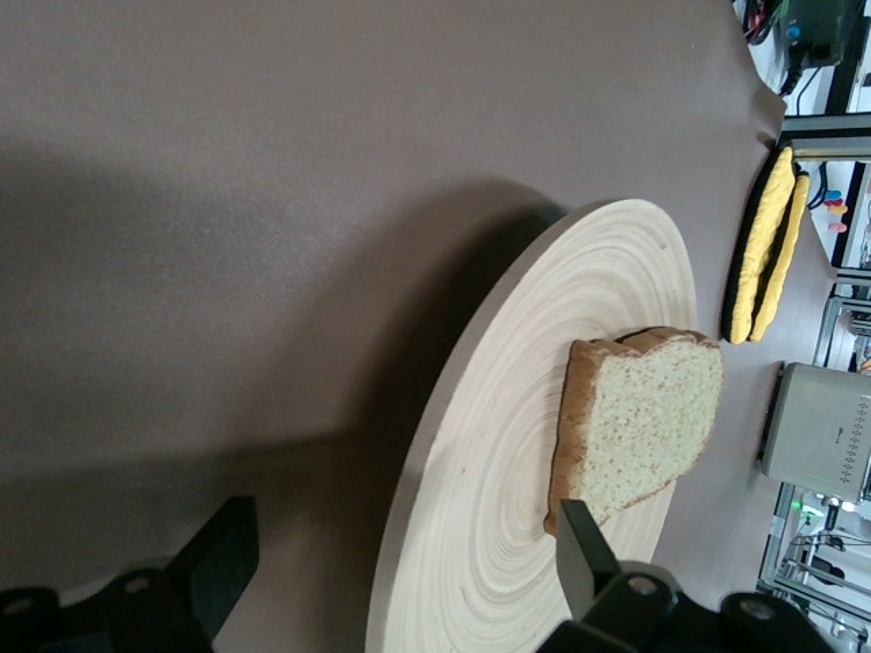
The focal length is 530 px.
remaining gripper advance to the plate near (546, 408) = 4.7 in
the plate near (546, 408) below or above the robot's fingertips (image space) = above
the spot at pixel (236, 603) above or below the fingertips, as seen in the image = below
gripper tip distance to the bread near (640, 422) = 7.9 in
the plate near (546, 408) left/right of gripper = right
